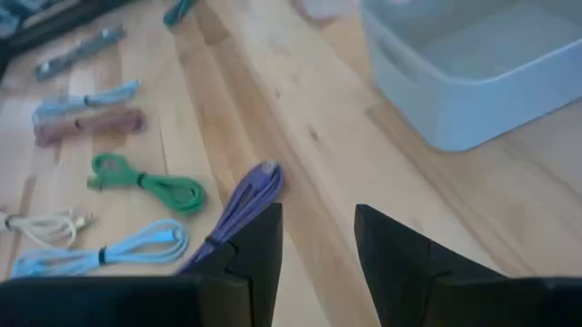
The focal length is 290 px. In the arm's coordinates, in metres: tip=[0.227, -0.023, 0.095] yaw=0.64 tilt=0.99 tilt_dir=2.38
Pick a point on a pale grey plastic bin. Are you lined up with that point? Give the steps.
Pale grey plastic bin: at (477, 58)
Where the gripper would land if it went straight down: (347, 284)
Offset right in the picture ≈ 0.143 m
Offset up in the picture ≈ 0.192 m
Picture right, in the arm's axes = (cos(yaw), sin(yaw)) = (cos(0.64), sin(0.64)) = (0.802, 0.597)
Picture up, in the arm's axes = (-sin(yaw), cos(yaw)) = (-0.597, 0.802)
Move = offset right · picture right + offset up · picture up = 0.143 · (0.802, 0.597) + 0.192 · (-0.597, 0.802) = (0.000, 0.239) m
Goal = tip + move = (0.227, -0.023) + (0.000, 0.239) = (0.227, 0.216) m
Distance to move = √(0.000² + 0.239²) = 0.239 m
Lined up (within 0.02 m)? 0.239 ≥ 0.02, so no
